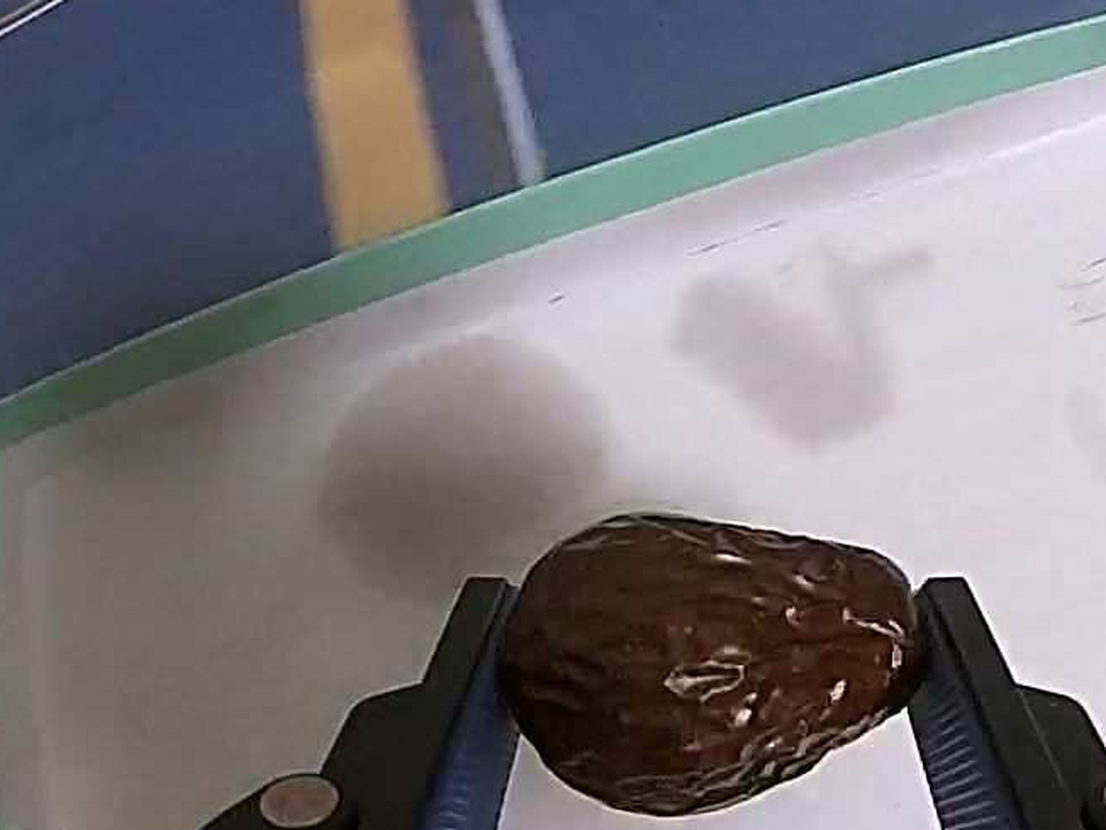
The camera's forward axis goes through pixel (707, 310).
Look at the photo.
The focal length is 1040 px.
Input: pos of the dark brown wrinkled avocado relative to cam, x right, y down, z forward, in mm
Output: 1, 31, 96
